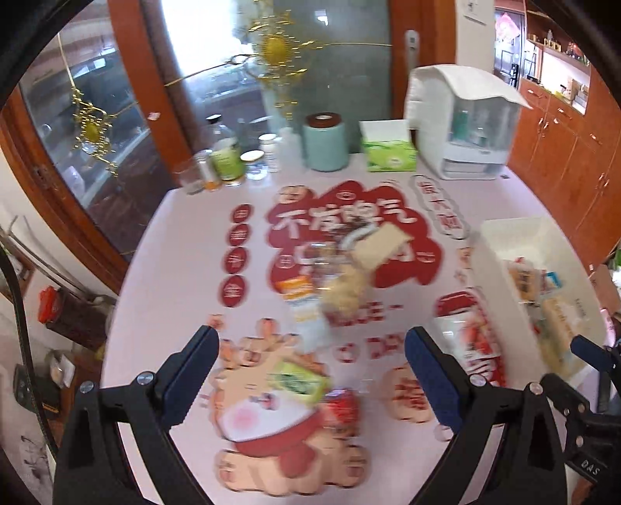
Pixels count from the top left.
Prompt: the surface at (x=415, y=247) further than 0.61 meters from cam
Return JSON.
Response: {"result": false}

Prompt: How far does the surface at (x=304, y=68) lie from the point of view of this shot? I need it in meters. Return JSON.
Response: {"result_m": 0.449}

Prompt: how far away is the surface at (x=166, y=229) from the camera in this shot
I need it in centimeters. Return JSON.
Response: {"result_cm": 53.3}

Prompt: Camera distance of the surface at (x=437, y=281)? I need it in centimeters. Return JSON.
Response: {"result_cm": 35.9}

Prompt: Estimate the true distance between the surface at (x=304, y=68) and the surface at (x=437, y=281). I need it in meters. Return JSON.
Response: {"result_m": 0.571}

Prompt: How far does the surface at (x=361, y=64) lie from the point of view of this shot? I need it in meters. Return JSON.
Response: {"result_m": 0.443}

